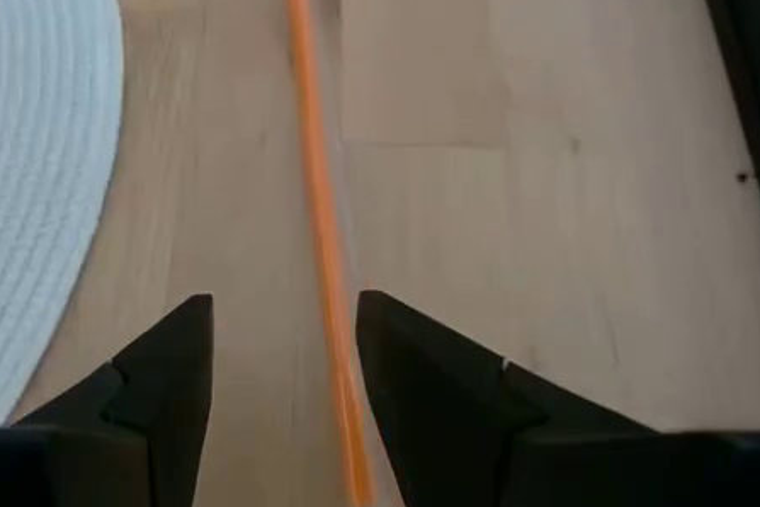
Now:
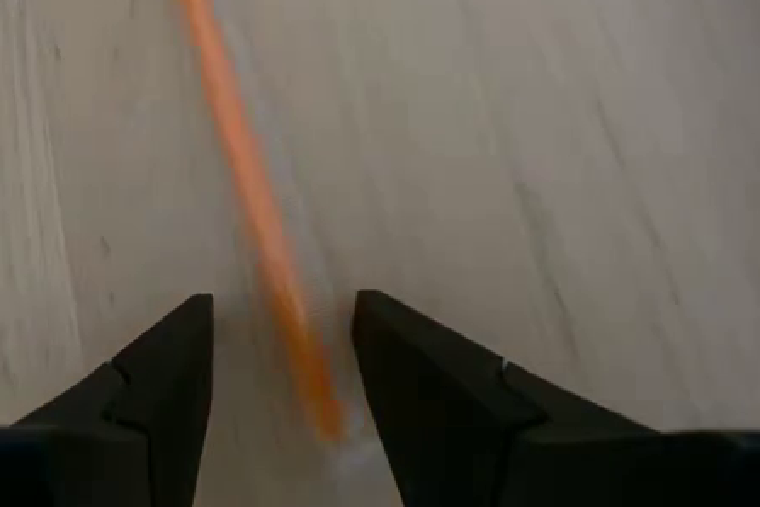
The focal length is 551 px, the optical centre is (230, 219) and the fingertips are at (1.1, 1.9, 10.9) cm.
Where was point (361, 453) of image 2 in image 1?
out of view
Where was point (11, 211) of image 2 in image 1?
[130, 267]
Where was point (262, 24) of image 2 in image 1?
[358, 179]
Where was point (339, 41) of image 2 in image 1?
[413, 206]
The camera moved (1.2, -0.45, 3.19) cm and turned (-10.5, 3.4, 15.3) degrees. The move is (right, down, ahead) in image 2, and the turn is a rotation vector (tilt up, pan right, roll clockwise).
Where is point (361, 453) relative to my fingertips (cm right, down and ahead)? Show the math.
Same point in image 1: out of view, so can't triangulate
Depth ≈ 10.5 cm
Right of the camera = (x - centre x) * depth / focal length = (361 - 230) * 10.5 / 551 = 2.5 cm
Down from the camera = (y - centre y) * depth / focal length = (453 - 219) * 10.5 / 551 = 4.5 cm
From the fingertips = (right, down, depth) - fingertips = (2.5, 4.5, 10.5) - (1.1, 1.9, 10.9) = (1.4, 2.6, -0.4) cm
Would the fingertips close on that exact spot? no
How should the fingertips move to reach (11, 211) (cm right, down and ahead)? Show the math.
Same point in image 1: (130, 267)
Lens distortion: small
With the camera's turn undone = (130, 267) rotated by (10.5, -3.4, -15.3) degrees = (99, 196)
Shift in x = 99 - 11 = 88 px
Pixels from centre = 99 - 230 = -131 px
Depth = (focal length * move right - pixels from centre * move ahead) / shift = (551 * 1.2 - (-131) * 3.19) / 88 = (661.2 - (-417.89)) / 88 = 1079.09 / 88 = 12.3 cm
Right of the camera = (x - centre x) * depth / focal length = (11 - 230) * 12.3 / 551 = -4.9 cm
Down from the camera = (y - centre y) * depth / focal length = (211 - 219) * 12.3 / 551 = -0.2 cm
From the fingertips = (right, down, depth) - fingertips = (-4.9, -0.2, 12.3) - (1.1, 1.9, 10.9) = (-6.0, -2.1, 1.4) cm
Would the fingertips close on that exact spot? no
